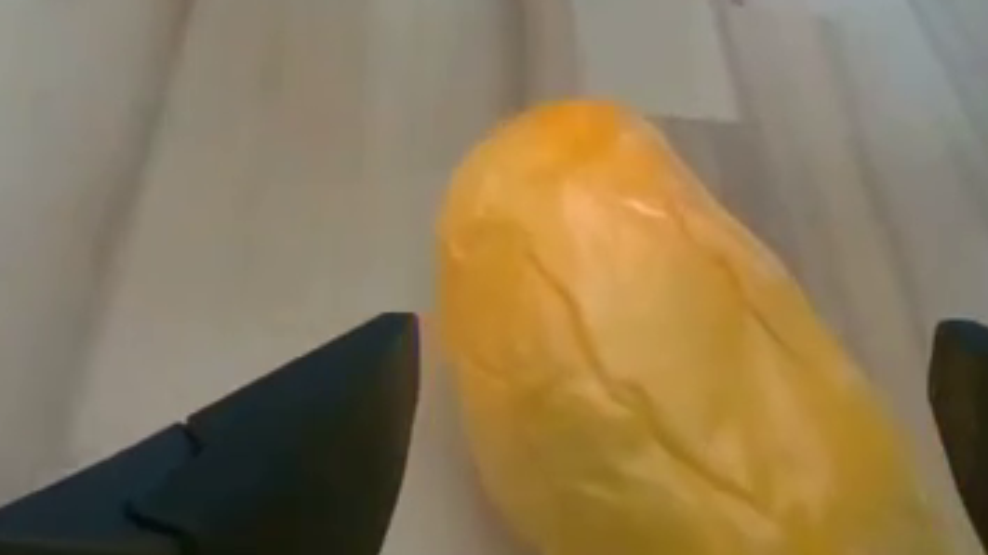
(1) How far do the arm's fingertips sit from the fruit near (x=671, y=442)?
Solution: 1.5cm.
